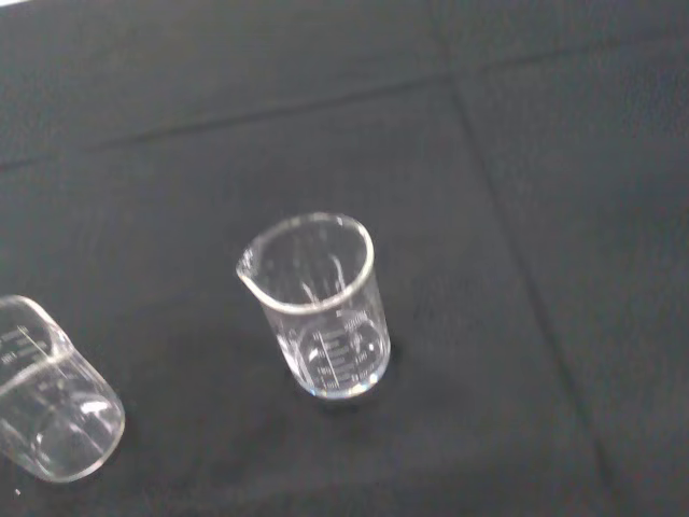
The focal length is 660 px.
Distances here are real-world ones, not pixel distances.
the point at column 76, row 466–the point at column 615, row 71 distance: 49 centimeters
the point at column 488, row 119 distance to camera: 53 centimeters
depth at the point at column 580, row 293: 41 centimeters
